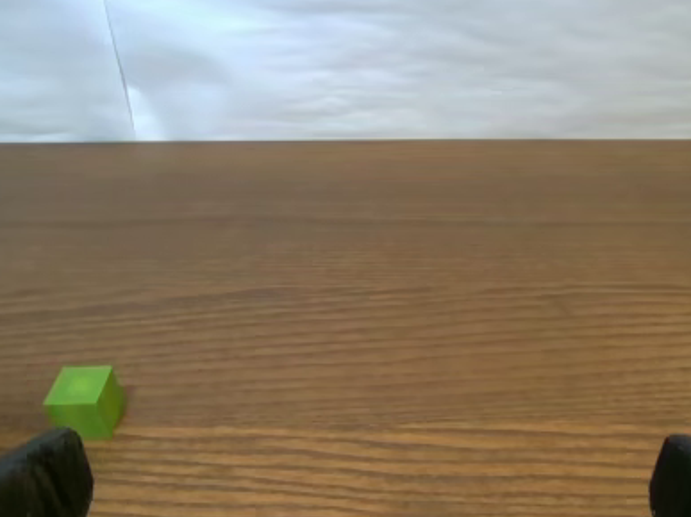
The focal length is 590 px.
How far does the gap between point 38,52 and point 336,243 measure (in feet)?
1.223

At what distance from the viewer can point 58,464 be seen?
9.1 centimetres

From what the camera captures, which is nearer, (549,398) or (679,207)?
(549,398)

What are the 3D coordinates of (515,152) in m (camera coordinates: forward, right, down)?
(0.589, 0.172, -0.107)

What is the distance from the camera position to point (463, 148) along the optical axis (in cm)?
59.7

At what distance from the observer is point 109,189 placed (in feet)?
1.764

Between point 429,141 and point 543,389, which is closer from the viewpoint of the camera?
point 543,389

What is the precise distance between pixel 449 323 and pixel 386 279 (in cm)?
6.3

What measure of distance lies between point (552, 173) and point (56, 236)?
17.11 inches

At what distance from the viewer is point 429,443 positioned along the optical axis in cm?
29.1

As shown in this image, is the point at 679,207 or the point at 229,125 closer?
the point at 679,207

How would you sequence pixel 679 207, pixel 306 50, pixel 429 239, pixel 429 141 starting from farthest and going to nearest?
pixel 429 141 > pixel 306 50 > pixel 679 207 > pixel 429 239

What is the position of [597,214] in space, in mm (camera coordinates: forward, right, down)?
(480, 210, -36)

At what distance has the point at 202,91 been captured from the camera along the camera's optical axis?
60.4 centimetres

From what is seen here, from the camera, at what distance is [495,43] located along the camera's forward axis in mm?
567

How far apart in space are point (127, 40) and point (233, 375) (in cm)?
39.5

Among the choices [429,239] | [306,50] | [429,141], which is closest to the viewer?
[429,239]

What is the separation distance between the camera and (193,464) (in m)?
0.285

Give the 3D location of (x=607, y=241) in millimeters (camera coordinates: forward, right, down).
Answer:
(445, 203, -13)

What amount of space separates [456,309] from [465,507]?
146 mm

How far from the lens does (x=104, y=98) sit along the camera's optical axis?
0.611 meters

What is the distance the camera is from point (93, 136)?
63.4 centimetres

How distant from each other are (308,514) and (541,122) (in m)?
0.488
